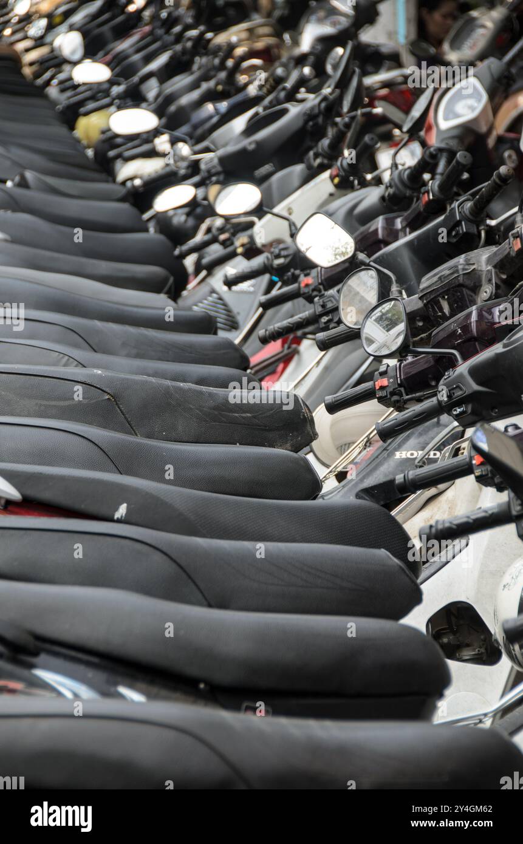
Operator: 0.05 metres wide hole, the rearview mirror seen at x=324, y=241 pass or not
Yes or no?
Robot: no
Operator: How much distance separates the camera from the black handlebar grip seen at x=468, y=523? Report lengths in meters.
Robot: ~1.5 metres
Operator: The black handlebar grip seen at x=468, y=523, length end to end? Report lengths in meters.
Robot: ~0.1 metres
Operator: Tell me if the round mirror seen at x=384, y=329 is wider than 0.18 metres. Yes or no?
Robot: no
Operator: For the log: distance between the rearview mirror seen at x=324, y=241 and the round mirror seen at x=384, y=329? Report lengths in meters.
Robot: ~0.4 metres
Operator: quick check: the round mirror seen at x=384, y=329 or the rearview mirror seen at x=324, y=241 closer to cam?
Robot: the round mirror
